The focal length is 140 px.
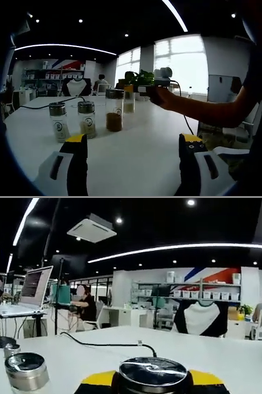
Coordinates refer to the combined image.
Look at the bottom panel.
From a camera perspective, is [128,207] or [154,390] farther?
[128,207]

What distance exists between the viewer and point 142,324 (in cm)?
381.7

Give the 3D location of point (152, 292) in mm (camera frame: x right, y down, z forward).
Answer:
(627, -111, 4135)

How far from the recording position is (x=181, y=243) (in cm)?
400.8

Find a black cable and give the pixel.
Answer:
[113,344]

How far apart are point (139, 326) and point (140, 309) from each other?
470 millimetres

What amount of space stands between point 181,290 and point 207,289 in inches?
39.10

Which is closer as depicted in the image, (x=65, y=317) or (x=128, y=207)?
(x=65, y=317)

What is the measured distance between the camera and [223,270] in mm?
4261

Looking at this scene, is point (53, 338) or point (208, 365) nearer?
point (208, 365)

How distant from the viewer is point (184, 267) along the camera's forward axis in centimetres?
522.3

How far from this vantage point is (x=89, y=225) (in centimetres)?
272.1

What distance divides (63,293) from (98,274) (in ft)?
13.918

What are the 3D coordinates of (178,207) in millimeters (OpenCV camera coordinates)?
(907, -1860, 2432)

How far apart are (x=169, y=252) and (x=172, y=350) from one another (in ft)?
16.075

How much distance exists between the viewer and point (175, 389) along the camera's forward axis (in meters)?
0.074

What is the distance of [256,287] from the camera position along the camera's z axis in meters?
3.346

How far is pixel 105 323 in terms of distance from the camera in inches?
163.97
